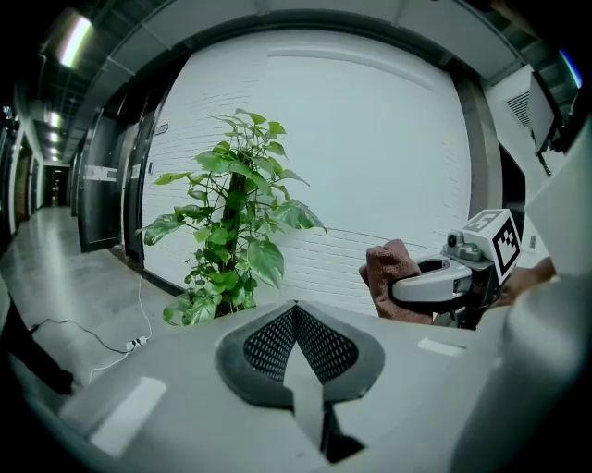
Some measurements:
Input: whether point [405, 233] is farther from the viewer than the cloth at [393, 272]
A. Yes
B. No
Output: A
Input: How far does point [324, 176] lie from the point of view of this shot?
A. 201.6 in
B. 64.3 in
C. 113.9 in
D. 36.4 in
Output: D
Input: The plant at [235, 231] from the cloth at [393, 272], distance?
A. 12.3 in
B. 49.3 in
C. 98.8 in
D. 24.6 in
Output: D
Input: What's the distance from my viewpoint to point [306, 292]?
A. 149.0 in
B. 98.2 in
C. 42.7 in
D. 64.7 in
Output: C
